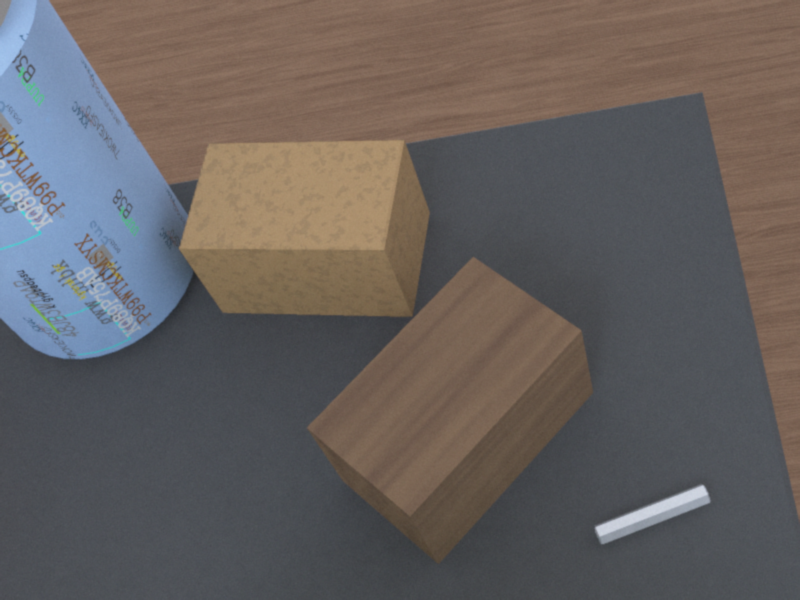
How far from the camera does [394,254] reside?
0.379m

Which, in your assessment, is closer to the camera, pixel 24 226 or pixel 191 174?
pixel 24 226

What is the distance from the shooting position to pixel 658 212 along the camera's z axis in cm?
40.3

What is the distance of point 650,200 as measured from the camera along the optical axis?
0.406 m

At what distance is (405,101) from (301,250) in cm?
130.2

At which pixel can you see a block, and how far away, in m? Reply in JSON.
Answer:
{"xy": [455, 407], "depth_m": 0.337}

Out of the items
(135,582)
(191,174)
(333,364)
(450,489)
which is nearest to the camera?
(450,489)

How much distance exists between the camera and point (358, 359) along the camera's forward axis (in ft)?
1.310

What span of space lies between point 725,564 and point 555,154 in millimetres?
157

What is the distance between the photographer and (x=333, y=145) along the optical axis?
39.3 cm

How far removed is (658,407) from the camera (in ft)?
1.204

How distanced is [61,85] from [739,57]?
136.0cm

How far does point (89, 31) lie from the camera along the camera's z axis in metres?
1.867

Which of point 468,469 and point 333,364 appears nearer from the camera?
point 468,469

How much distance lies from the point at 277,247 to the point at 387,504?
9.0 cm

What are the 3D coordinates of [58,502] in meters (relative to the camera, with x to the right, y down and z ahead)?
(-0.113, 0.067, 0.397)

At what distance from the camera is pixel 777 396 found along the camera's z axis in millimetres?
1315

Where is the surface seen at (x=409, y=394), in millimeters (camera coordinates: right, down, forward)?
(3, 27, 343)
